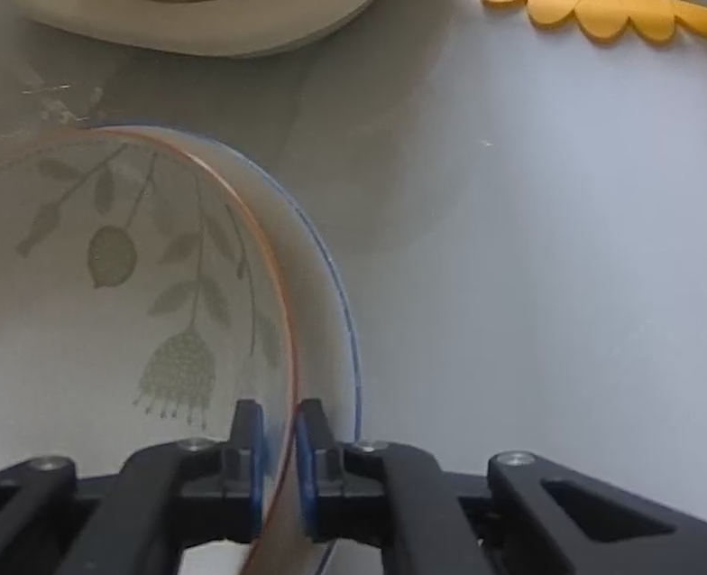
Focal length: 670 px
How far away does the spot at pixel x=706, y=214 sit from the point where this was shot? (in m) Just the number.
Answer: 0.197
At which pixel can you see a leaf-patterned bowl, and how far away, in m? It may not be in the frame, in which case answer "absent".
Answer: x=66, y=329, 0.212 m
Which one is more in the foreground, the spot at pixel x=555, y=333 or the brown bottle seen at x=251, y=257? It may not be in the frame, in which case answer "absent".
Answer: absent
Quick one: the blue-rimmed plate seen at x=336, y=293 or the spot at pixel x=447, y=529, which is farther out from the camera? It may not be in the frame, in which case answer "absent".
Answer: blue-rimmed plate seen at x=336, y=293
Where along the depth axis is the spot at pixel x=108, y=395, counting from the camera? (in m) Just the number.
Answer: 0.201
